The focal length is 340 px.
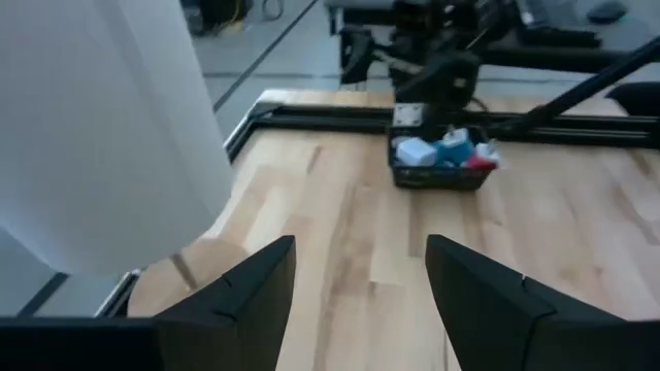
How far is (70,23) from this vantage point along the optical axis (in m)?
0.137

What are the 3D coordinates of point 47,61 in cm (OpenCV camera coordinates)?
(-11.9, -5.3, 13.8)

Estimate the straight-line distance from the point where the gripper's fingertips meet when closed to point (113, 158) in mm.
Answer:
147

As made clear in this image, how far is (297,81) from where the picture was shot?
9.767 feet

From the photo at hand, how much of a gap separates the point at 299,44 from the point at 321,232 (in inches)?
143.15

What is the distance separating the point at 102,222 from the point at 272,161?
41.1 centimetres

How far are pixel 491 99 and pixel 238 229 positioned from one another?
56.2 centimetres

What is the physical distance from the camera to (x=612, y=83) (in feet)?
1.634

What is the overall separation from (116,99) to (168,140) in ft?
0.125

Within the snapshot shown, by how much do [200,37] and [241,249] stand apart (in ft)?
14.810

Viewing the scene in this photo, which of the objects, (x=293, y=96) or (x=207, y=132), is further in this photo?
(x=293, y=96)

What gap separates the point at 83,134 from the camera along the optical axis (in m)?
0.161

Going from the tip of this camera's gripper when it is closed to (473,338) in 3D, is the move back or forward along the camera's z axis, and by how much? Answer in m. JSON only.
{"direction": "back", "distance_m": 0.031}

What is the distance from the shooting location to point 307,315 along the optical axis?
37.4 cm

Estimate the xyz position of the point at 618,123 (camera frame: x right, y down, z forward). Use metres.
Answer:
(0.501, -0.115, 0.580)

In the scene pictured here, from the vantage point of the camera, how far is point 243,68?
331.5 centimetres

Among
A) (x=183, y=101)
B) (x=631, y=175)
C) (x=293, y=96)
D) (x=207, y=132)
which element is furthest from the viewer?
(x=293, y=96)

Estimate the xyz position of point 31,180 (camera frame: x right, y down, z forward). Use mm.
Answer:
(-151, -4, 166)

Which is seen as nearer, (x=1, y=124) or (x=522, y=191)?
(x=1, y=124)

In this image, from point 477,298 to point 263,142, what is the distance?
60.4 centimetres

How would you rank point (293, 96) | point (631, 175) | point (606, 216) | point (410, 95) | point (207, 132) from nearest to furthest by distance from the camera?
point (207, 132)
point (410, 95)
point (606, 216)
point (631, 175)
point (293, 96)

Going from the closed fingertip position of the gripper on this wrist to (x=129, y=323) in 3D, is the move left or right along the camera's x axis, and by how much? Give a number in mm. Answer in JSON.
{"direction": "left", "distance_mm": 32}

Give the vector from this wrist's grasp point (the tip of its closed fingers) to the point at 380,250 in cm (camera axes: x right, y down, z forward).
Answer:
(5.1, 6.2, 32.4)

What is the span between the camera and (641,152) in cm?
54.4

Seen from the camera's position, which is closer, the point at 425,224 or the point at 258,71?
the point at 425,224

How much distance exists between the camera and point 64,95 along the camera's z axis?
0.148m

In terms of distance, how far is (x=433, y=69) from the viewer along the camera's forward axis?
14.95 inches
